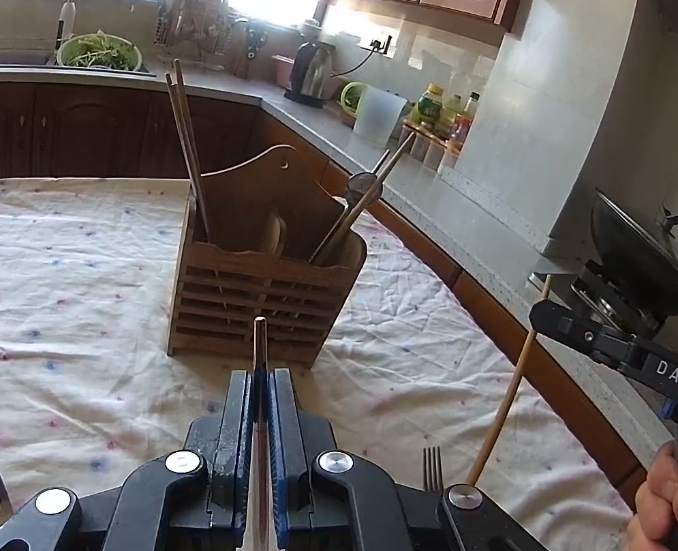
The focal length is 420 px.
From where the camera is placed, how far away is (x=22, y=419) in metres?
0.227

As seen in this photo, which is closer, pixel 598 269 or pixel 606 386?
pixel 606 386

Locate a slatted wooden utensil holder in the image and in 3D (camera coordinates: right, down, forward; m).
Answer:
(268,277), at (-0.056, 0.001, 0.331)

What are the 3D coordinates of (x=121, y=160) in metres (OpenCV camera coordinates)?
(-0.670, -0.368, 1.160)

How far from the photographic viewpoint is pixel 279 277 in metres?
0.334

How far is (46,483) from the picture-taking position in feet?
0.661

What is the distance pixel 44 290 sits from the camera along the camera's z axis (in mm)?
337

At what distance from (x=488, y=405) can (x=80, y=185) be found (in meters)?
0.596

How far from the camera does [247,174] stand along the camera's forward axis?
344 millimetres

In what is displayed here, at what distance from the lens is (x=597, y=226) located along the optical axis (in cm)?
71.3

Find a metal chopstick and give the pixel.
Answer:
[261,345]

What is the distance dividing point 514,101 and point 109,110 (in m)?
1.130

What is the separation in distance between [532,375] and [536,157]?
560mm

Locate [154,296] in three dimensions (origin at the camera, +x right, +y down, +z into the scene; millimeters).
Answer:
(-187, 22, 401)

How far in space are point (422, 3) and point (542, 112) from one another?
510 mm

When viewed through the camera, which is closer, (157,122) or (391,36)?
(157,122)

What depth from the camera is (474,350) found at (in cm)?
54.4

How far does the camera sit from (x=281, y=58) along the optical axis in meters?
1.588

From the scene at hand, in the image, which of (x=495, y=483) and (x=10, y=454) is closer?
(x=10, y=454)
